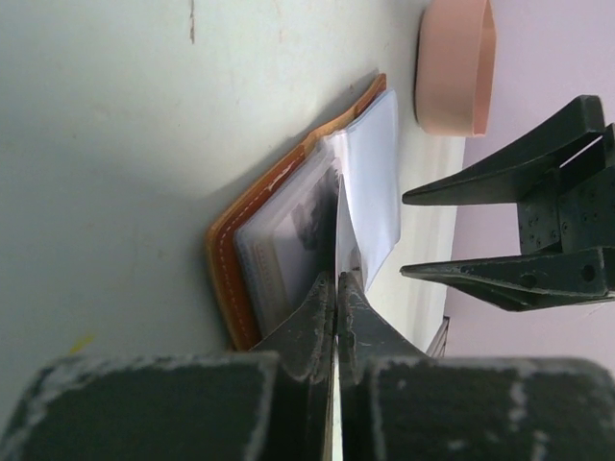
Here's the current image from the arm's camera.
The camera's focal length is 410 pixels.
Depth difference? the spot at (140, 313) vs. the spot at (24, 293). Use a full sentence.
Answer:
The depth offset of the spot at (140, 313) relative to the spot at (24, 293) is 0.9 inches.
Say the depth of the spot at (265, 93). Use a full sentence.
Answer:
The camera is separated from the spot at (265, 93) by 5.1 inches.
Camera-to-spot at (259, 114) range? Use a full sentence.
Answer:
The distance from the camera to the spot at (259, 114) is 5.1 inches.
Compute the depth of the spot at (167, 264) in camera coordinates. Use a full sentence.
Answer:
In camera coordinates, the spot at (167, 264) has a depth of 4.0 inches.
